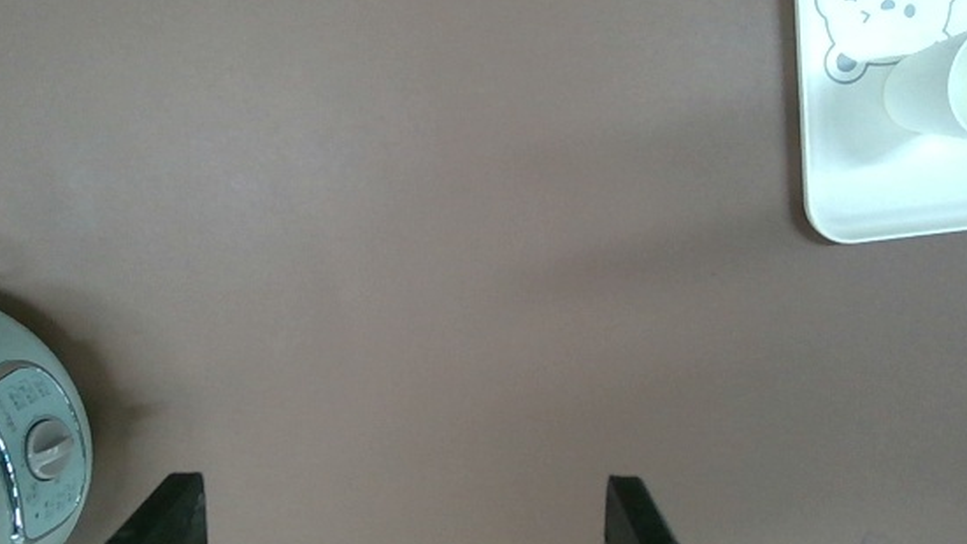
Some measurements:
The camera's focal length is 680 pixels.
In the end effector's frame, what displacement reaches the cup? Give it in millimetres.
316 mm right, 142 mm up, 266 mm forward.
